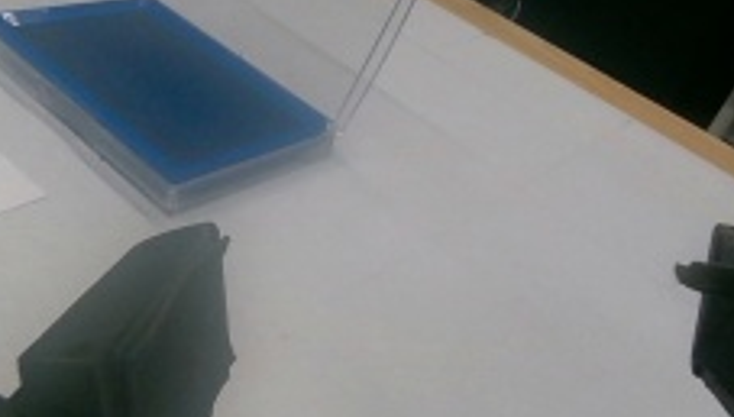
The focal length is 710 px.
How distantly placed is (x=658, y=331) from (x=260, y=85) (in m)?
0.203

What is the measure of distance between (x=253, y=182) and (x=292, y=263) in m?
0.048

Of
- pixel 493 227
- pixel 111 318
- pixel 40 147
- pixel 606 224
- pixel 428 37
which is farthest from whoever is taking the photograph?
pixel 428 37

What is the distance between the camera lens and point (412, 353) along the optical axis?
23.7 centimetres

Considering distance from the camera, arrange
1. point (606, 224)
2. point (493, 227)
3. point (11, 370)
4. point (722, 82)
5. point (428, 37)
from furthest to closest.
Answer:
point (722, 82)
point (428, 37)
point (606, 224)
point (493, 227)
point (11, 370)

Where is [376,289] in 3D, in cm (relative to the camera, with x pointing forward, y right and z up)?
(25.9, 0.4, -3.0)

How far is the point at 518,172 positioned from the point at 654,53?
1526 millimetres

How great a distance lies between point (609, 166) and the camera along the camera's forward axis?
385mm

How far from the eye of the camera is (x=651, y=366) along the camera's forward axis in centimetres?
26.0

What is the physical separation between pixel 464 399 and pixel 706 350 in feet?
0.459

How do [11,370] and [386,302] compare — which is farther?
[386,302]

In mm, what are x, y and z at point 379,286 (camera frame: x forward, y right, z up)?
(260, 5, -29)

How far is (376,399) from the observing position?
217mm

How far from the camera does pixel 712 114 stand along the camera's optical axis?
1.617 m

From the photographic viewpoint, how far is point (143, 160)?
0.263 meters

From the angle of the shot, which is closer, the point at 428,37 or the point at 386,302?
the point at 386,302

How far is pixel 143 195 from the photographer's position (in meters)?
0.269

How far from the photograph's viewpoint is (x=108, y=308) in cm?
7.4

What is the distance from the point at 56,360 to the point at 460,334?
0.199 metres

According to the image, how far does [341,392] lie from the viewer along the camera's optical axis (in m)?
0.216

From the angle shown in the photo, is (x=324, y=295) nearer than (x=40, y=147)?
Yes

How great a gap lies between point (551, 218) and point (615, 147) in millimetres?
107

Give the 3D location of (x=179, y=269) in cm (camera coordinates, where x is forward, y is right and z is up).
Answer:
(8.3, -2.2, -0.7)
